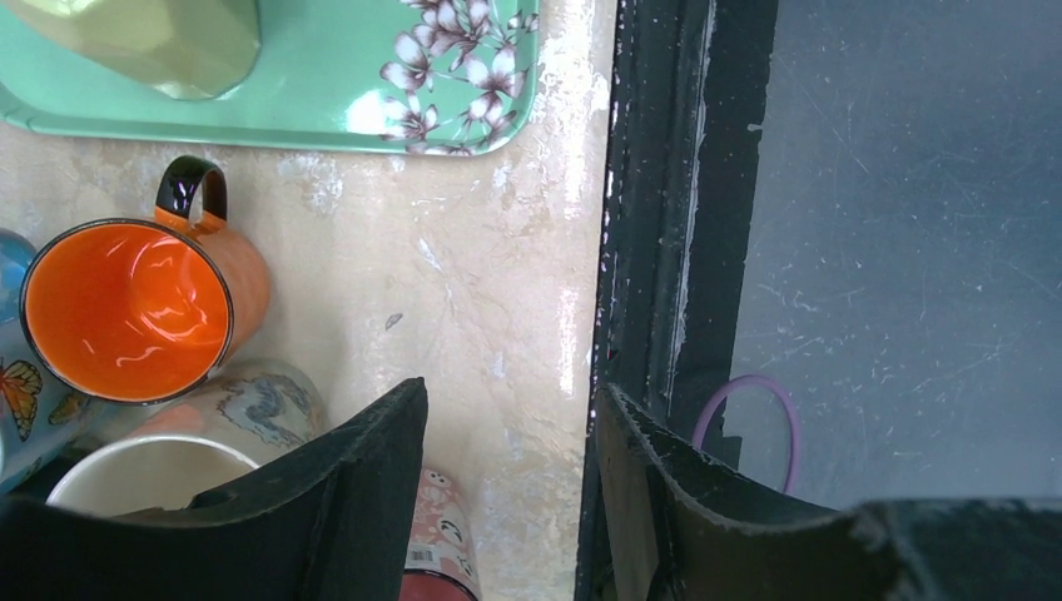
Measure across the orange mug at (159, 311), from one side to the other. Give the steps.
True size ≈ 8.8 cm
Opposite edges: (100, 219), (204, 380)
Size in pixels = sqrt((204 - 100)^2 + (380 - 219)^2) = 192 px
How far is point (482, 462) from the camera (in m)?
0.392
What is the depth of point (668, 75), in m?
0.361
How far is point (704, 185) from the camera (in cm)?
37.9
